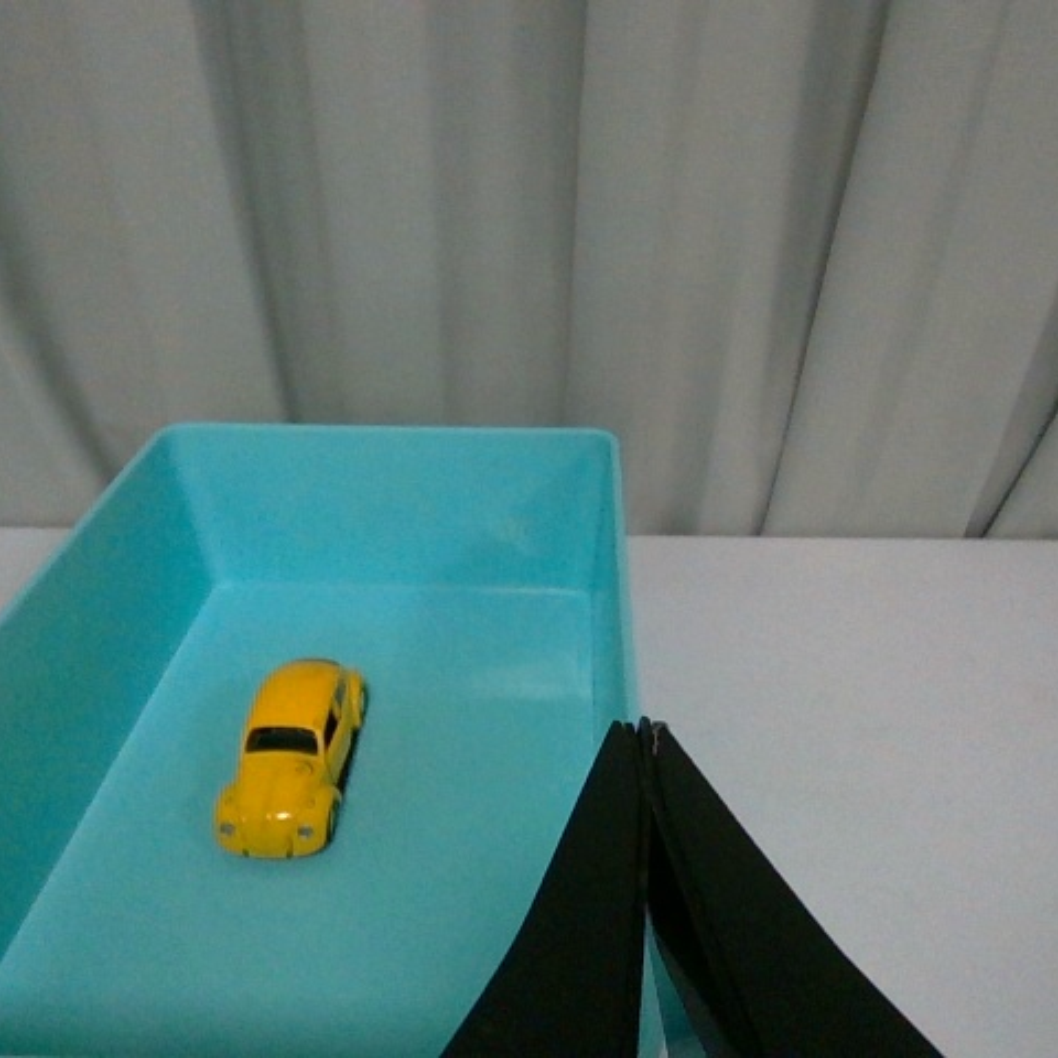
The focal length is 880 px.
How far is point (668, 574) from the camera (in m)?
0.53
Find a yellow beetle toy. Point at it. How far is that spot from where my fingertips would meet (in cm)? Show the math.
Where the fingertips would meet: at (618, 727), depth ≈ 10.2 cm
Yellow beetle toy: at (292, 757), depth ≈ 35.8 cm
Ahead = object depth − fingertip depth = 35.8 − 10.2 = 25.6 cm
Right of the fingertips ≈ -11.1 cm
Down from the fingertips ≈ 6.6 cm
Straight-line distance = √(ahead² + right² + down²) = √(25.6² + (-11.1)² + 6.6²) = 28.7 cm
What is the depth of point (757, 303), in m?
0.47
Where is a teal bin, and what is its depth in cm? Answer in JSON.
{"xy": [389, 437], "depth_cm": 45.7}
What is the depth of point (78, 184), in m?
0.43
